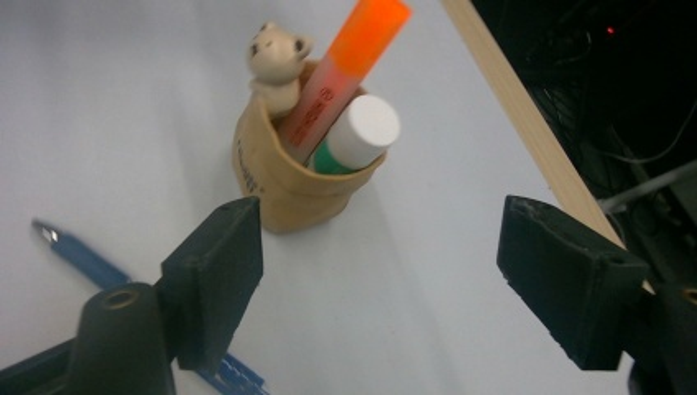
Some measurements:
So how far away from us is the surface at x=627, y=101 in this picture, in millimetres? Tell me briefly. The surface at x=627, y=101 has a depth from the camera of 1339 millimetres.
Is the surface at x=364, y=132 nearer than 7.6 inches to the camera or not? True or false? True
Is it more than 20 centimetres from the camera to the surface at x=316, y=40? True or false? True
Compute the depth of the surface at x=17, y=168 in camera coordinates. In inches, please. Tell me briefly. The distance from the camera to the surface at x=17, y=168 is 7.4 inches.
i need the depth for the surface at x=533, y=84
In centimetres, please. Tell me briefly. Relative to the camera, the surface at x=533, y=84 sits at a depth of 166.7 centimetres.
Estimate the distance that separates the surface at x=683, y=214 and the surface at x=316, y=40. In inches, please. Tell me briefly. Between the surface at x=683, y=214 and the surface at x=316, y=40, the distance is 75.6 inches.
